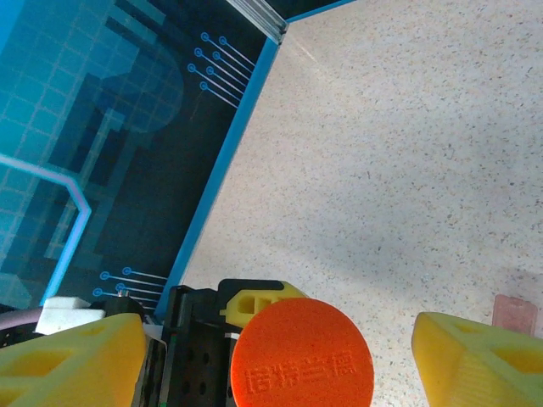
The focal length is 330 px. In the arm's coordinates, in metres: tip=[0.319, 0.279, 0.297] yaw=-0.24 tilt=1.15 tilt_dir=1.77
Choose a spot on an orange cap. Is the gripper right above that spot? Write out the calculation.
Orange cap: pixel (300, 355)
Going straight down, the gripper lands at: (325, 338)
Offset right in the image ≈ -0.007 m
Offset up in the image ≈ -0.005 m
Image right, in the arm's axes = (cos(yaw), sin(yaw)) = (cos(-0.24), sin(-0.24)) = (0.971, -0.238)
Image up, in the arm's axes = (-sin(yaw), cos(yaw)) = (0.238, 0.971)
Move = offset right * image right + offset up * image up = -0.007 * (0.971, -0.238) + (-0.005) * (0.238, 0.971) = (-0.008, -0.003) m
New position = tip + move = (0.319, 0.279) + (-0.008, -0.003) = (0.311, 0.276) m
Length of the move = sqrt((-0.008)^2 + (-0.003)^2) = 0.009 m
Lined up (within 0.02 m)? 0.009 < 0.02, so yes
